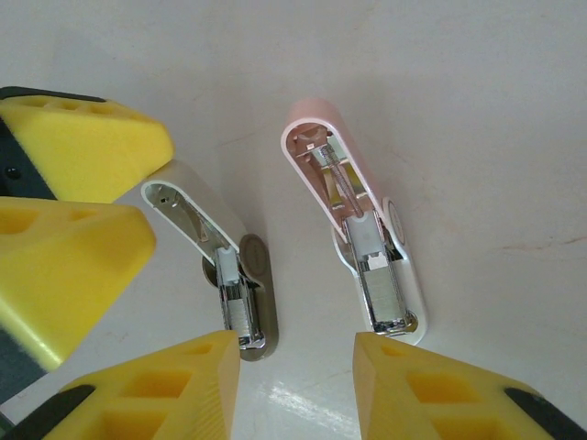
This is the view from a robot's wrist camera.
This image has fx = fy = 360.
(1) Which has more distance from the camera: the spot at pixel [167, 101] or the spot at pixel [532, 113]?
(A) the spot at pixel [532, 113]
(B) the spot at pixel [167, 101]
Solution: B
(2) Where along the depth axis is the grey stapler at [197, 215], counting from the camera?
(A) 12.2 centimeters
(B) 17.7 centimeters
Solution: B
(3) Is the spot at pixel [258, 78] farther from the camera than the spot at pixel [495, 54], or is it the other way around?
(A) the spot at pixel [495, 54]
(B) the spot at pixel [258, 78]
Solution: B
